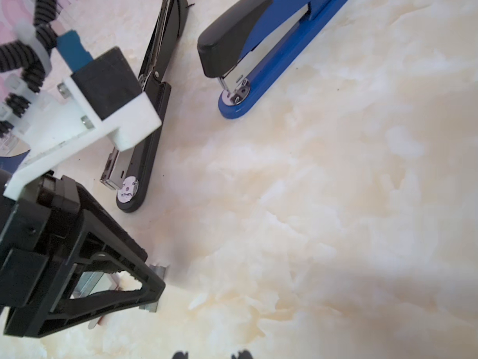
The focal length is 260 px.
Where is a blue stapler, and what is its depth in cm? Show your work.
Position in the image: (260, 34)
Endpoints: (238, 1), (297, 54)
Size in the image = sqrt((297 - 238)^2 + (54 - 1)^2) = 79 px
Physical size ≈ 6.7 cm
Distance = focal length * physical size / size in the image = 260 * 6.7 / 79 = 22.1 cm
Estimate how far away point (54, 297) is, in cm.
13.4
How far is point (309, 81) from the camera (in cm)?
22.1
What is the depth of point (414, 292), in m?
0.141
